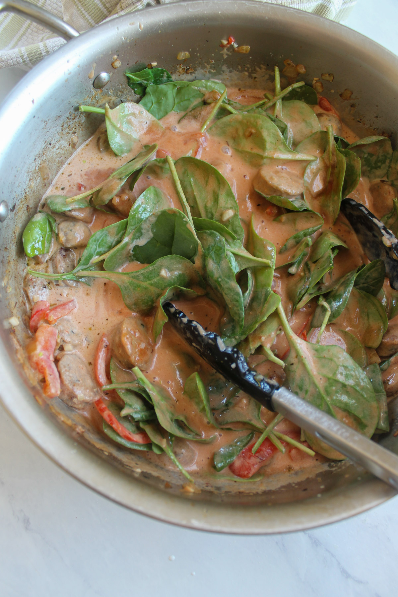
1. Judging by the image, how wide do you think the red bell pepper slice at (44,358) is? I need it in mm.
15 millimetres
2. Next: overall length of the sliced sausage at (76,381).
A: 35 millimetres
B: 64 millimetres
A
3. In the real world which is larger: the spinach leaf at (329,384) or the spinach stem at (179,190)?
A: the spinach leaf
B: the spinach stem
A
